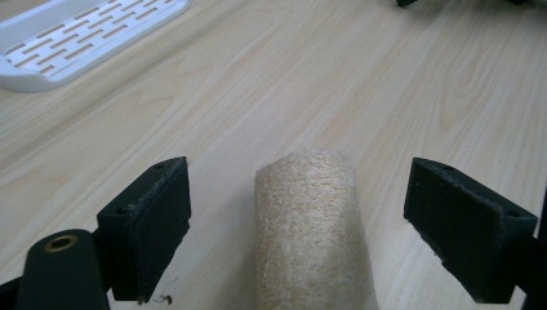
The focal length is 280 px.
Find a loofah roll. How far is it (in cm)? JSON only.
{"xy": [314, 274], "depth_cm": 9.9}
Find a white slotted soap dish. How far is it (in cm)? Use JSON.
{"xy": [59, 39], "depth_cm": 21.5}
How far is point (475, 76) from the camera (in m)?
0.226
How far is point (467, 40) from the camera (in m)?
0.249
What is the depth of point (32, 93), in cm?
18.9
